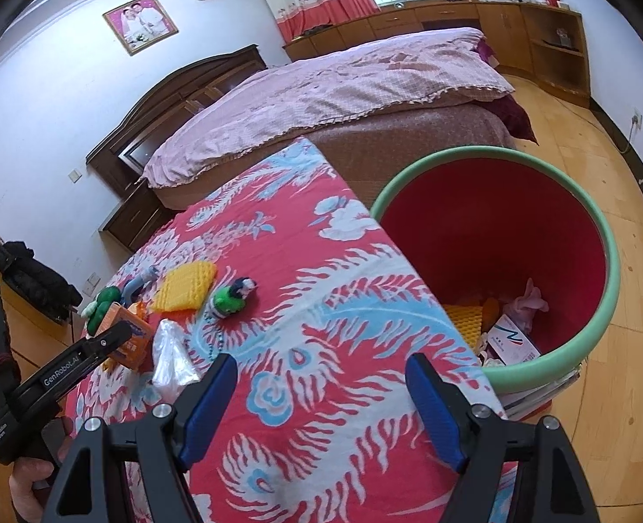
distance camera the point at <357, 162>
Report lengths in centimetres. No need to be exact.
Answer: About 70 centimetres
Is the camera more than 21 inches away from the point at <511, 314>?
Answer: No
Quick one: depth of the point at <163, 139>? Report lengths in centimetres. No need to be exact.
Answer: About 172 centimetres
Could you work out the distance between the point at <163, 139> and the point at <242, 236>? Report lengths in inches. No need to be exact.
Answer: About 82 inches
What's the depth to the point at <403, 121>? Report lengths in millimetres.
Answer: About 565 millimetres
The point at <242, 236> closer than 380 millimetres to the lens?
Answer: Yes
